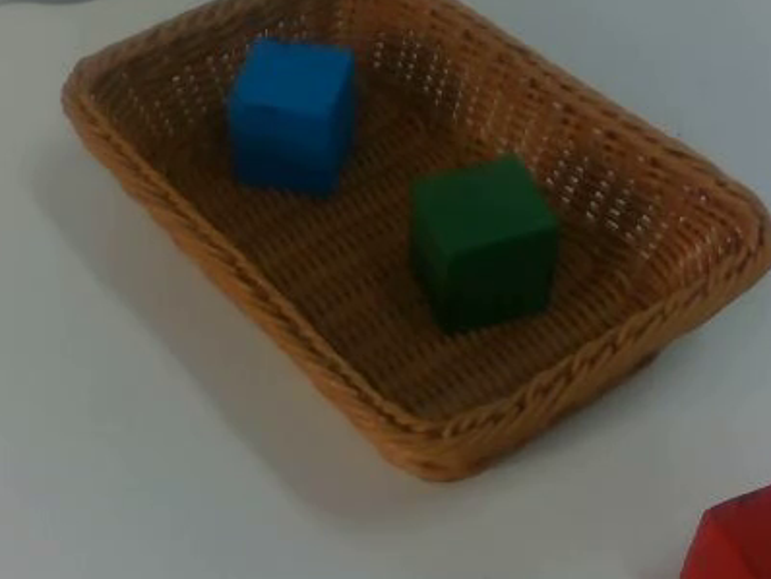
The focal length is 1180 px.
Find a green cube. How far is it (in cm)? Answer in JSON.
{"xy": [485, 231], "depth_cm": 48.5}
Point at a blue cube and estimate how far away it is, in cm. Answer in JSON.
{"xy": [291, 99], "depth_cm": 54.6}
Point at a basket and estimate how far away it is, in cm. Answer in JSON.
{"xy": [667, 239], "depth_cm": 51.2}
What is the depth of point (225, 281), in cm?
48.0
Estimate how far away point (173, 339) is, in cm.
54.2
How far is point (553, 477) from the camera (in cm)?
48.1
